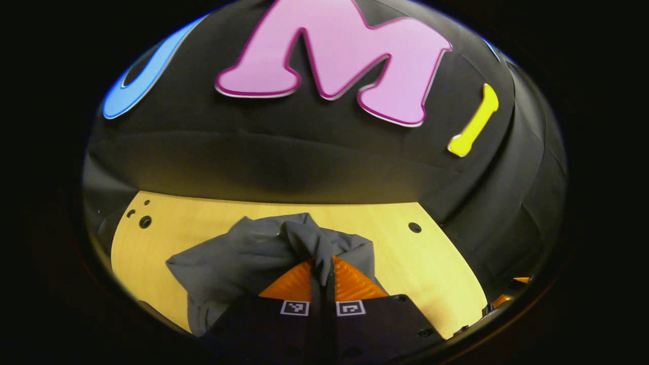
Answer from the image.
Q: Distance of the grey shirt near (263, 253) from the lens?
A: 29.8 centimetres or so.
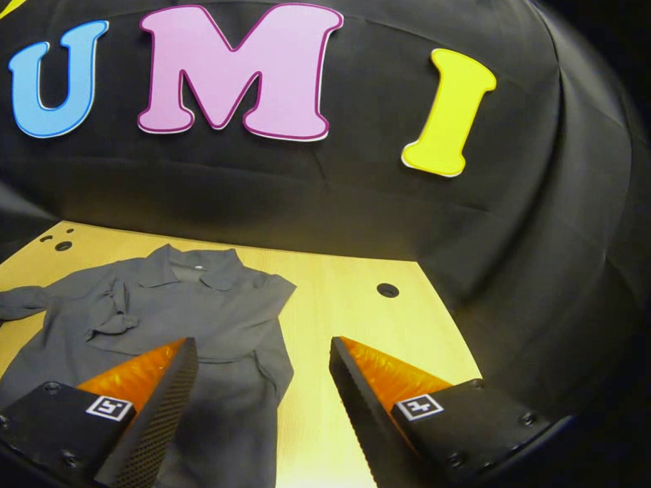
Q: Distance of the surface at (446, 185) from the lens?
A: 53.3 centimetres or so.
